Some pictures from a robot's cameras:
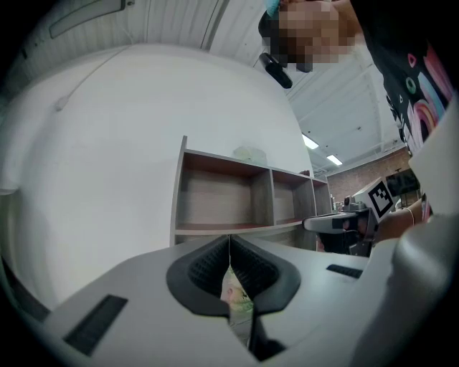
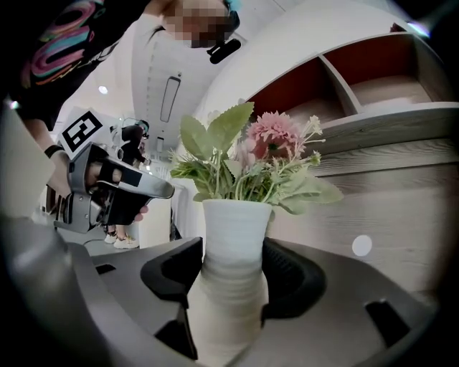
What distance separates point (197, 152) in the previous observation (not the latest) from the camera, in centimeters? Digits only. 30.3
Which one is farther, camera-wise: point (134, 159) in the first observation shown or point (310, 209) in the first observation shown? point (310, 209) in the first observation shown
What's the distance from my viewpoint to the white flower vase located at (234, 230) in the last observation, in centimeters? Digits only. 7.3
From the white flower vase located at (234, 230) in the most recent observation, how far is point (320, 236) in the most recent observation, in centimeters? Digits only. 28.9
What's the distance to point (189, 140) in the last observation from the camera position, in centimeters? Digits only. 9.2
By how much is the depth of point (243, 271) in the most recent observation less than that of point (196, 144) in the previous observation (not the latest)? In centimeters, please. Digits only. 36.6
